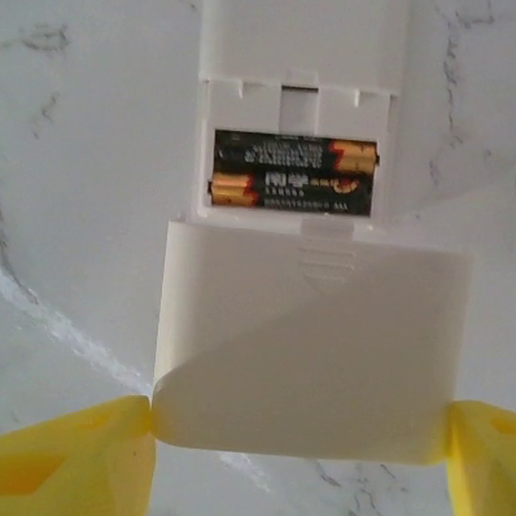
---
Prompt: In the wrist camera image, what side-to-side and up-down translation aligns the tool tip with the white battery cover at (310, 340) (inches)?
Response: right by 0.1; up by 0.5

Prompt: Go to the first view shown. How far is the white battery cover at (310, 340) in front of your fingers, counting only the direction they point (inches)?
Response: 0.3

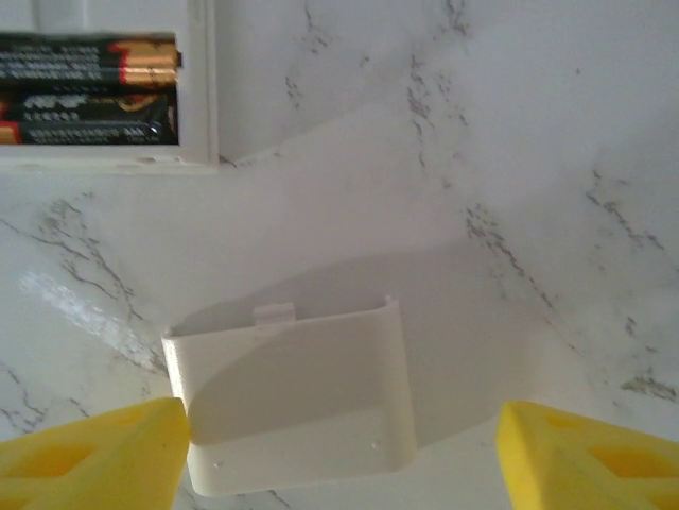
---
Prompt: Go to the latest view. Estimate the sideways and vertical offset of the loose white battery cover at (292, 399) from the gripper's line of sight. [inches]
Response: left by 0.4; up by 0.1

